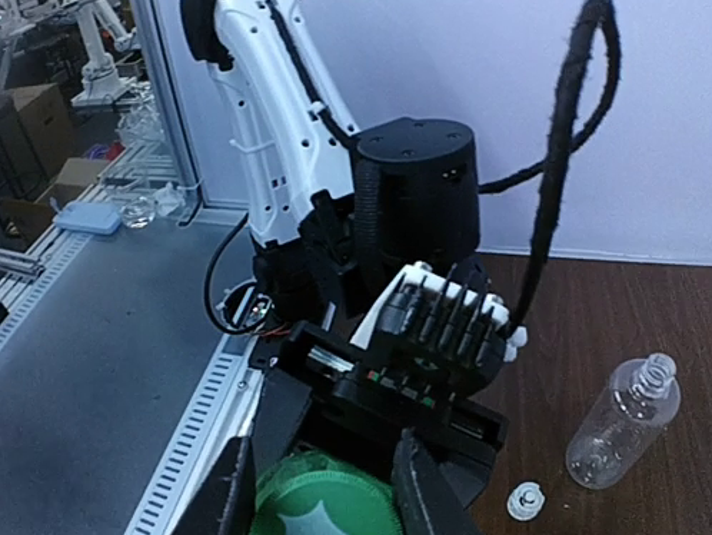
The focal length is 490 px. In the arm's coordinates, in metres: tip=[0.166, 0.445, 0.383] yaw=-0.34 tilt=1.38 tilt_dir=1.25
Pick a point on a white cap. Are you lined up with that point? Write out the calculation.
White cap: pixel (526, 501)
Going straight down, the gripper lands: below the image
Offset right in the image ≈ 0.161 m
Offset up in the image ≈ 0.098 m
Image right, in the arm's axes = (cos(yaw), sin(yaw)) = (cos(-0.34), sin(-0.34)) = (0.943, -0.333)
Image up, in the arm's axes = (-sin(yaw), cos(yaw)) = (0.333, 0.943)
Move = offset right * image right + offset up * image up = 0.161 * (0.943, -0.333) + 0.098 * (0.333, 0.943) = (0.184, 0.039) m
Target = tip + move = (0.166, 0.445) + (0.184, 0.039) = (0.350, 0.484) m
Distance to move = sqrt(0.184^2 + 0.039^2) = 0.188 m
Lined up (within 0.02 m)? 0.188 >= 0.02, so no
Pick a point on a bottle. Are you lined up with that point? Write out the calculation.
Bottle: pixel (638, 402)
Going straight down, the gripper lands: below the image
Offset right in the image ≈ 0.232 m
Offset up in the image ≈ 0.116 m
Image right, in the arm's axes = (cos(yaw), sin(yaw)) = (cos(-0.34), sin(-0.34)) = (0.943, -0.333)
Image up, in the arm's axes = (-sin(yaw), cos(yaw)) = (0.333, 0.943)
Move = offset right * image right + offset up * image up = 0.232 * (0.943, -0.333) + 0.116 * (0.333, 0.943) = (0.257, 0.032) m
Target = tip + move = (0.166, 0.445) + (0.257, 0.032) = (0.423, 0.477) m
Distance to move = sqrt(0.257^2 + 0.032^2) = 0.259 m
Lined up (within 0.02 m)? 0.259 >= 0.02, so no
